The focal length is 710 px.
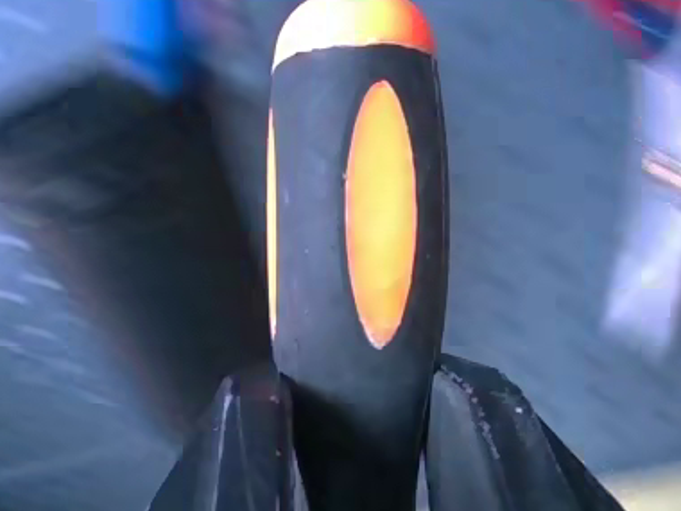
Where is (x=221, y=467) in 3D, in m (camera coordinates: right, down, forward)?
(-0.012, 0.022, 0.072)

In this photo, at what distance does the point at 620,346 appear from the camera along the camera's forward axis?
29.7cm

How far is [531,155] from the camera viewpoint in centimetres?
25.6

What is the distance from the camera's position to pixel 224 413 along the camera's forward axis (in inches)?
3.24

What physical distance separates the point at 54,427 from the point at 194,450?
1.188 ft

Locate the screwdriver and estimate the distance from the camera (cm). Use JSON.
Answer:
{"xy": [355, 248], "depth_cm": 8.8}

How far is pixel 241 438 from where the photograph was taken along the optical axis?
0.077 m

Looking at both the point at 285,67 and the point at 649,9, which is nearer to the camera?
the point at 285,67

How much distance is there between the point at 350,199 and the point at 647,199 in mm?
201

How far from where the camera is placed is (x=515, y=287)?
0.949 ft

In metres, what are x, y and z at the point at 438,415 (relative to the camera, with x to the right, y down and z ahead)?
(0.013, 0.021, 0.092)

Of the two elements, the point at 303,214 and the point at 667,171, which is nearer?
the point at 303,214

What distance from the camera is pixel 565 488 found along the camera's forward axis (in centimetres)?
7.1

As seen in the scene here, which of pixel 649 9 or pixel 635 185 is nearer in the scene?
pixel 649 9

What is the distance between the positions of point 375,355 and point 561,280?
209 millimetres

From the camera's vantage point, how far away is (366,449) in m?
0.091

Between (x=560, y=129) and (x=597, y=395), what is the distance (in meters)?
0.129

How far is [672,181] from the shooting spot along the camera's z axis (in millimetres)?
229
